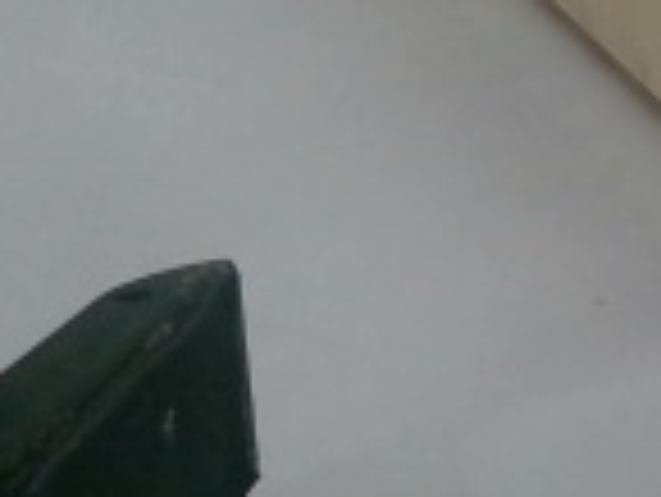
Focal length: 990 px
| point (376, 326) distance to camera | 24.8 centimeters |
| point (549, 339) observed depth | 23.9 centimeters |
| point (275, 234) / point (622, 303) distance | 9.4 centimeters |
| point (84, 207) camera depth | 28.8 centimeters |
